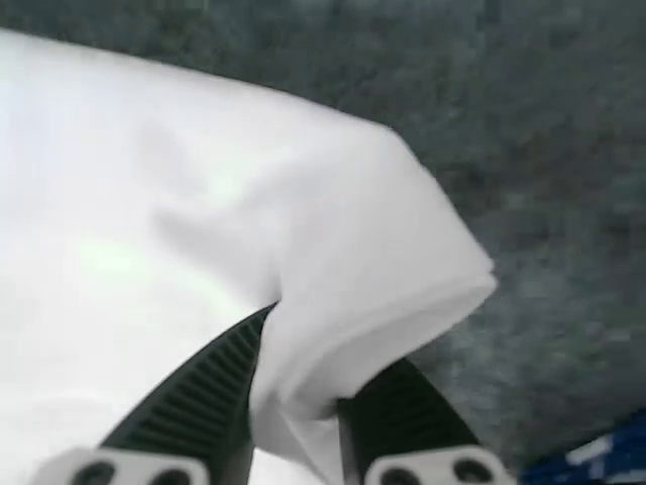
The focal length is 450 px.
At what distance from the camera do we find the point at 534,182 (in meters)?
0.128

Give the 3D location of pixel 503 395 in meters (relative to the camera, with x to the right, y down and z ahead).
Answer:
(0.063, 0.056, 0.169)

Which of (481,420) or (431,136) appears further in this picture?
(481,420)

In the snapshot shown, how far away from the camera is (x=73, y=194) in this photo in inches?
4.99

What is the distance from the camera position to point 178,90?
0.114 meters

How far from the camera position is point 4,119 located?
119mm

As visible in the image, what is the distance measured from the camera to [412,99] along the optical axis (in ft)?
0.386

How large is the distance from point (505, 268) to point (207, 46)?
106 mm

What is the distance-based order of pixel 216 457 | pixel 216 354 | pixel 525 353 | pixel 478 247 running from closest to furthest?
pixel 216 457
pixel 216 354
pixel 478 247
pixel 525 353

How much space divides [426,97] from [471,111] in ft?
0.041

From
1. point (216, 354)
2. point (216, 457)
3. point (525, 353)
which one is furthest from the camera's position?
point (525, 353)

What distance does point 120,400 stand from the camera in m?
0.162

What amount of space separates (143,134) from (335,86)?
0.168 ft

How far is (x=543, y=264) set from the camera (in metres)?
0.141

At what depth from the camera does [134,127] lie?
118 millimetres

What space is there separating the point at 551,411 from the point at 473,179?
10.2 centimetres

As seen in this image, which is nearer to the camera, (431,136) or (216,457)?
(216,457)

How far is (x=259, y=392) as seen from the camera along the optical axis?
0.102m

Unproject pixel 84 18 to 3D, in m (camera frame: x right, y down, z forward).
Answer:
(-0.060, -0.054, 0.109)

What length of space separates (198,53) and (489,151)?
0.080 metres

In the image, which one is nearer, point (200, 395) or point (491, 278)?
point (200, 395)

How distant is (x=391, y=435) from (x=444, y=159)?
74 mm

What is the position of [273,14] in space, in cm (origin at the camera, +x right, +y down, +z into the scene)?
(-1.4, -5.4, 10.8)
